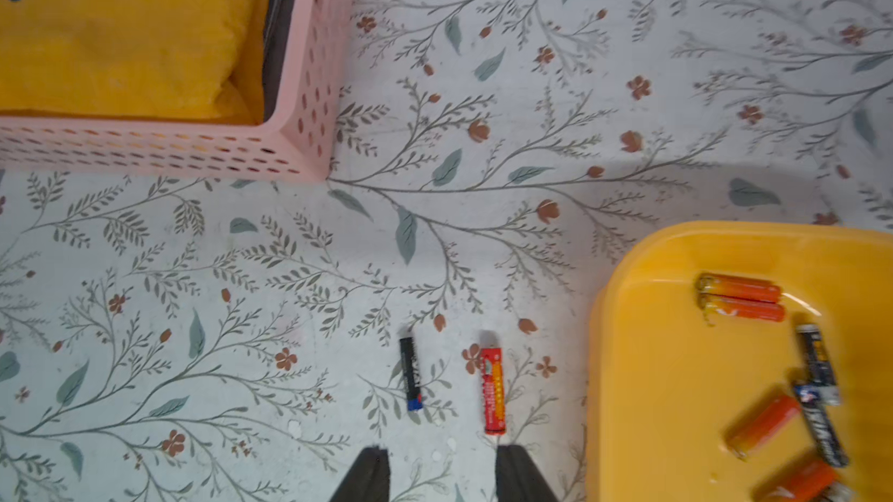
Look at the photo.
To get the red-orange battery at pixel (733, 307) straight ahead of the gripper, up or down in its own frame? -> Down
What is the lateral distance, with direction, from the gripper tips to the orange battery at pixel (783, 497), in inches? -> Right 7.1 inches
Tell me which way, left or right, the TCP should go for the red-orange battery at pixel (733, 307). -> Right
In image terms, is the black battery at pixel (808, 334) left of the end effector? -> No
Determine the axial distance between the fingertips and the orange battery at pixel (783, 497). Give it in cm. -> Roughly 5.8 centimeters
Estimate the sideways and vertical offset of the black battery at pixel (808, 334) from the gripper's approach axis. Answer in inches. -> Right 8.3 inches, then down 1.7 inches
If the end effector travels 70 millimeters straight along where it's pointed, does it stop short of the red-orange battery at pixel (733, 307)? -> Yes
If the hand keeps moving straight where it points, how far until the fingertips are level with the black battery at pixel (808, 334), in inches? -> Roughly 4.3 inches
